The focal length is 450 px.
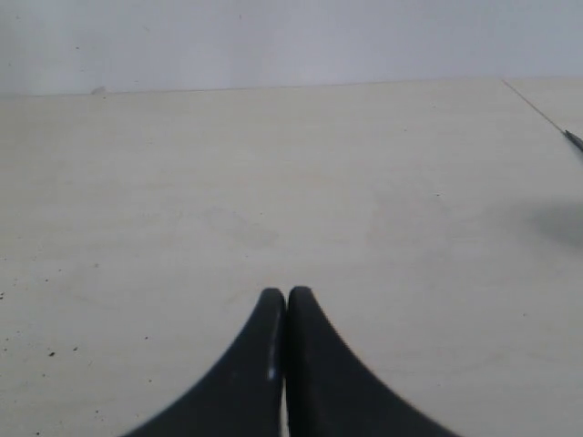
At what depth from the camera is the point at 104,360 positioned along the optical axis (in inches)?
11.50

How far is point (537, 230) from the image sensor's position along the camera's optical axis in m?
0.395

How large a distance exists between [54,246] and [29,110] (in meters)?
0.327

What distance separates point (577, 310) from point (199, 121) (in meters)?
0.458

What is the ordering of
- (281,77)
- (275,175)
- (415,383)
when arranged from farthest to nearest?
(281,77) → (275,175) → (415,383)

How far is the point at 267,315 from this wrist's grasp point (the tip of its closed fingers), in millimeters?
23

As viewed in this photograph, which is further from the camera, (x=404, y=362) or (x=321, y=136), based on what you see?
(x=321, y=136)

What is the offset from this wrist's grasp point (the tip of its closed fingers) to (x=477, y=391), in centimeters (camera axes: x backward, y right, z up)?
(-15.1, 11.3, -8.3)

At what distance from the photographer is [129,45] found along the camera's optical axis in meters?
0.630

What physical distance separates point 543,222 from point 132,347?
1.166ft

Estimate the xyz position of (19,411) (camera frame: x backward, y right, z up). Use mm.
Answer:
(-263, -158, -124)

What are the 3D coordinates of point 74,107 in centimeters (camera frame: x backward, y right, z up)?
(-63.0, -30.1, 12.8)

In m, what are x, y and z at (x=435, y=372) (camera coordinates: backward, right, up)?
(-0.281, 0.090, -0.108)

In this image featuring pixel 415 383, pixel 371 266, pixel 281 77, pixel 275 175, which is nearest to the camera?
pixel 415 383

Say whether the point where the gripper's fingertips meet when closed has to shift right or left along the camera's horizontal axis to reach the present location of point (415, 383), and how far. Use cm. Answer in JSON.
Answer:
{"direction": "right", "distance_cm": 7.7}

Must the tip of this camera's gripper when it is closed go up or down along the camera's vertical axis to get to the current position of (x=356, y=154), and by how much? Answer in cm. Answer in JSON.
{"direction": "up", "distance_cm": 8.4}

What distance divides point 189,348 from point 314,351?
236 mm

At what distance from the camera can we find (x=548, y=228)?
398mm

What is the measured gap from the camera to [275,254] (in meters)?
0.372

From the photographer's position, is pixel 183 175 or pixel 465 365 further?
pixel 183 175

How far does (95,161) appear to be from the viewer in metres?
0.505

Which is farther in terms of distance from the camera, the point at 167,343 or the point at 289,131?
the point at 289,131

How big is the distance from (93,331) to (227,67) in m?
0.449

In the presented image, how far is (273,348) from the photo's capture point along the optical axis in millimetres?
86

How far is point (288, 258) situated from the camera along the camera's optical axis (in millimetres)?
369

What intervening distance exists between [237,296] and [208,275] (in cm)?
3.3

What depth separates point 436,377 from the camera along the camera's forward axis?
279 mm
